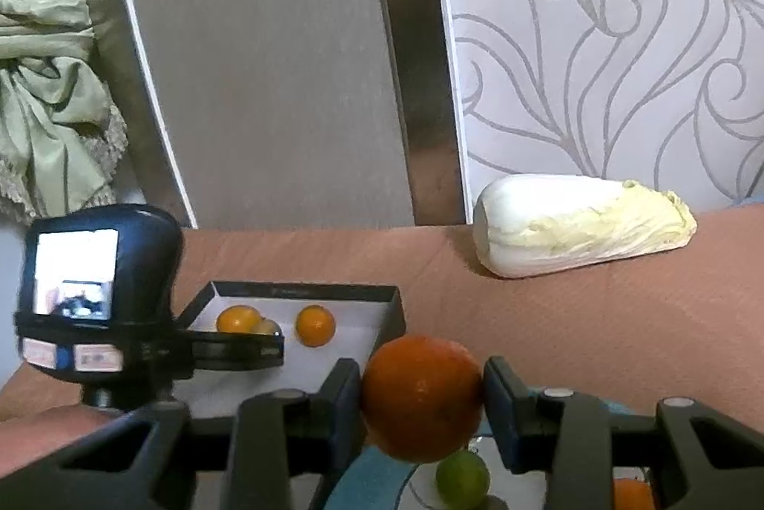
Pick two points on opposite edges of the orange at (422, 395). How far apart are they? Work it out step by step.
True span ≈ 3.3 cm
Opposite edges: (422, 335), (422, 462)
Span in the image = 462 − 335 = 127 px
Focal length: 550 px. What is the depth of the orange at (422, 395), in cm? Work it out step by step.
Depth = focal length × true span / span in the image = 550 × 3.3 / 127 = 14.3 cm
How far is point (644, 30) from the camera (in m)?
0.527
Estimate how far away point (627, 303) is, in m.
0.414
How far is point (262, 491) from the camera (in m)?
0.065
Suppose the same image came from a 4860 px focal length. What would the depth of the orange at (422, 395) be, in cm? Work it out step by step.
Depth = focal length × true span / span in the image = 4860 × 3.3 / 127 = 126.3 cm
